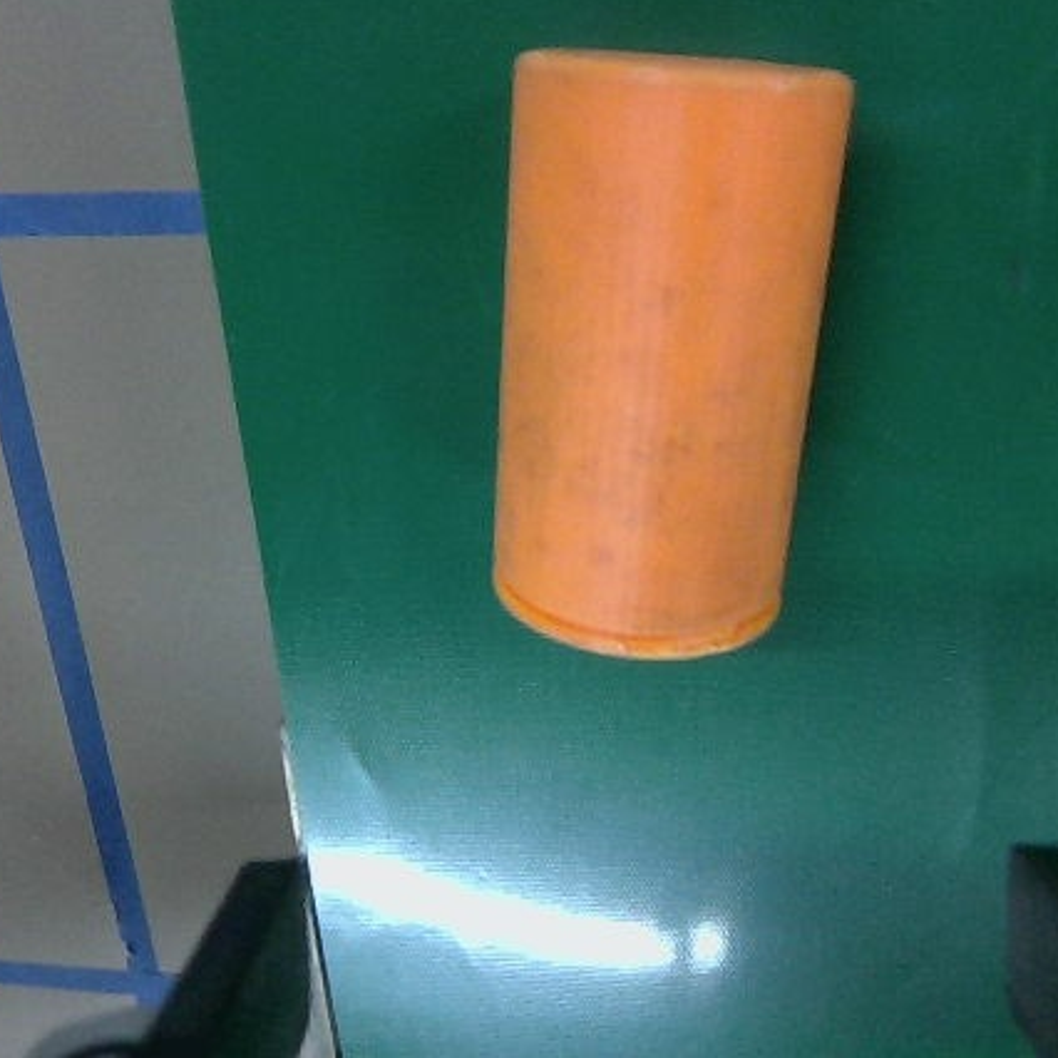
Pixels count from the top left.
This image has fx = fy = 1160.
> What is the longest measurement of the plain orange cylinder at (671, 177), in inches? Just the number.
3.3
